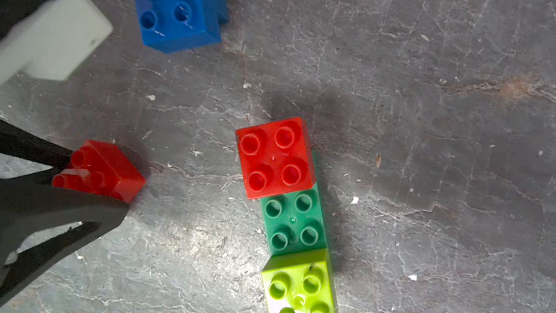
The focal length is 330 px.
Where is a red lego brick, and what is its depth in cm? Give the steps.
Position in the image: (273, 146)
Edge pixels: (241, 164), (310, 151)
Span in the image = √((310 - 241)² + (164 - 151)²) = 70 px
Real span ≈ 3.3 cm
Distance = focal length · real span / span in the image = 330 · 3.3 / 70 = 15.6 cm
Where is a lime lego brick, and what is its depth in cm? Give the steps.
Position in the image: (296, 274)
Edge pixels: (266, 298), (332, 288)
Span in the image = √((332 - 266)² + (298 - 288)²) = 67 px
Real span ≈ 3.1 cm
Distance = focal length · real span / span in the image = 330 · 3.1 / 67 = 15.3 cm
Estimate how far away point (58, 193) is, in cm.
14.2
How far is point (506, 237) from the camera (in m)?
0.185
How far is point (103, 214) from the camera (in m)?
0.171
